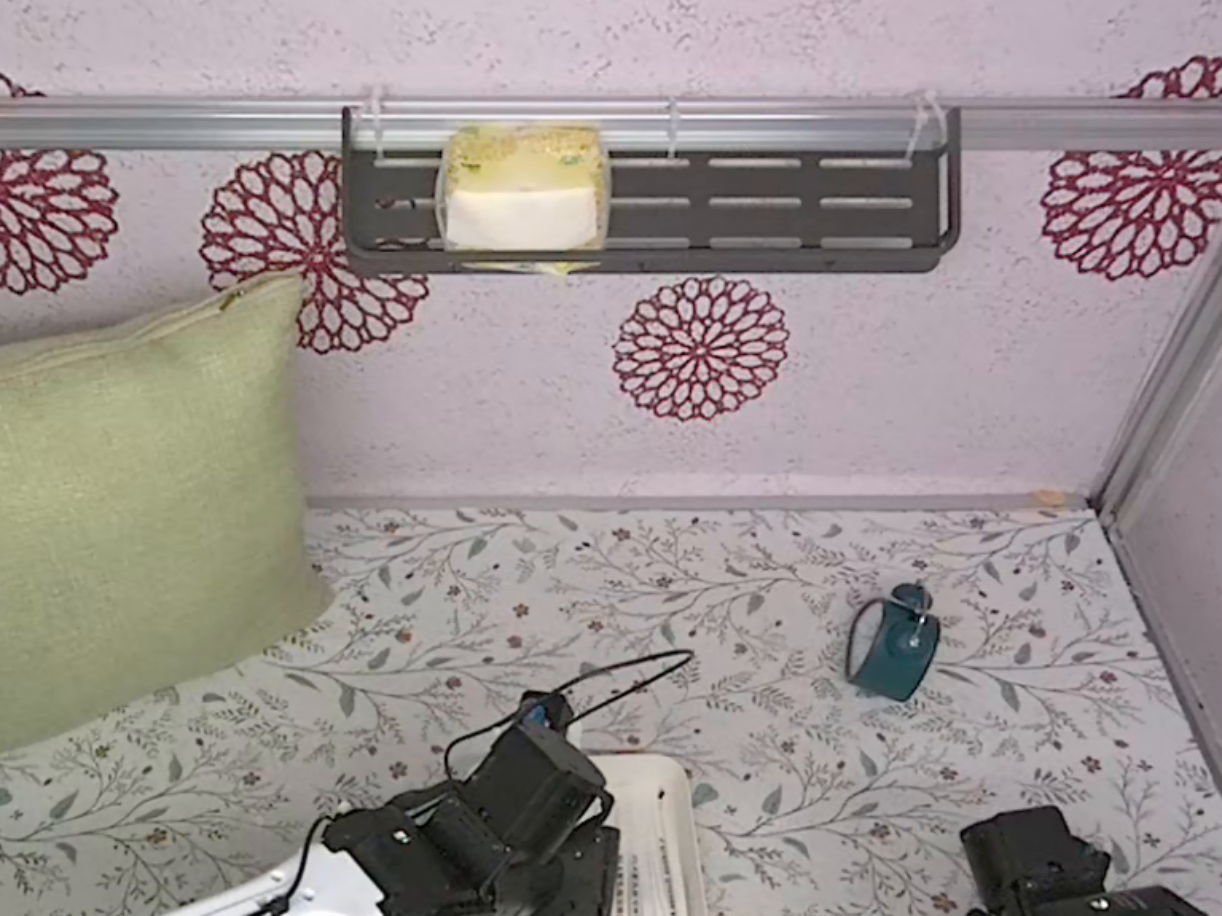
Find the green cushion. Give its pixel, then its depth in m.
(112, 510), 0.834 m
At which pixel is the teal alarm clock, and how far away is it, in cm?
(907, 631), 102.3 cm
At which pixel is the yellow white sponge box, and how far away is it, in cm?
(528, 198), 92.1 cm
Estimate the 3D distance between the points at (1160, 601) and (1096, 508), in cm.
11.5
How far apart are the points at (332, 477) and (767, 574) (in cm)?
46.5
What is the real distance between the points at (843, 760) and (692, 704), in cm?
14.2
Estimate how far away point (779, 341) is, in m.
1.148
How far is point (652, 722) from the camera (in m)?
1.074
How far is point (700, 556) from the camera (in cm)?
120.7
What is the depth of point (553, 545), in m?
1.213
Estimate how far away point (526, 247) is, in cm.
92.3
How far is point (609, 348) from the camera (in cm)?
115.0
